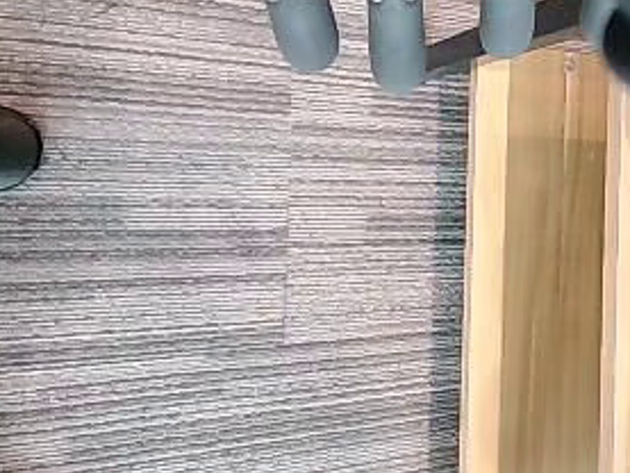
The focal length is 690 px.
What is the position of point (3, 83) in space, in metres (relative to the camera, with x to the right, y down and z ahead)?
(-0.214, -0.109, 0.510)

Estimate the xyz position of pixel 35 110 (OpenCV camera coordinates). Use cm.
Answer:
(-19.5, -9.2, 51.7)

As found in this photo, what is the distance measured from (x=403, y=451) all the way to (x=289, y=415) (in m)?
0.117

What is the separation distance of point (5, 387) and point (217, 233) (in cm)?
17.8

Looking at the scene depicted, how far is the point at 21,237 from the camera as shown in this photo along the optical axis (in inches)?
20.69

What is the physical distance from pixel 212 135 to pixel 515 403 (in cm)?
32.1

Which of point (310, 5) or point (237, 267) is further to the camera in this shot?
point (237, 267)

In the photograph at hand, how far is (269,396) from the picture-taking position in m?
0.592

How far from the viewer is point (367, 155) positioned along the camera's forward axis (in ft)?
1.944

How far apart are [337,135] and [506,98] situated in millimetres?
148

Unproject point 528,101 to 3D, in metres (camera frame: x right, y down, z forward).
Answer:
(0.168, -0.107, 0.515)

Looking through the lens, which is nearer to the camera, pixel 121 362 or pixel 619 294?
pixel 619 294

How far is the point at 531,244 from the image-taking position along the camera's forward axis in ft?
1.739

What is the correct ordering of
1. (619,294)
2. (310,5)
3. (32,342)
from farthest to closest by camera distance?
(32,342)
(619,294)
(310,5)

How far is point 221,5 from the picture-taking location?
54.3cm

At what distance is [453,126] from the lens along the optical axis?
0.614m

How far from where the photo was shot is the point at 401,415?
2.073 ft

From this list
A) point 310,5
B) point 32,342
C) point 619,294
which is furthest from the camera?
point 32,342

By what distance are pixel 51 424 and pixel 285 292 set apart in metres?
0.191

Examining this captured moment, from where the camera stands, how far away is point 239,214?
1.859 ft

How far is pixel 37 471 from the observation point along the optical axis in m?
0.549

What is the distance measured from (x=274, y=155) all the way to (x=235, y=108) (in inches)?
1.93

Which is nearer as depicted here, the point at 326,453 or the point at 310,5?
the point at 310,5
